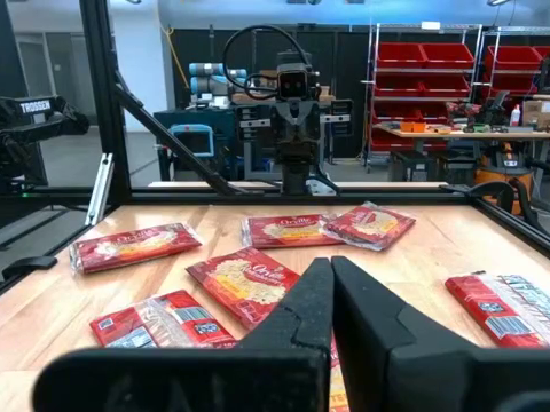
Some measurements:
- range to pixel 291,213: 28.1 inches
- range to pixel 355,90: 174.9 inches
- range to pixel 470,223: 25.6 inches
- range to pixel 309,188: 31.0 inches
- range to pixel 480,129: 118.3 inches
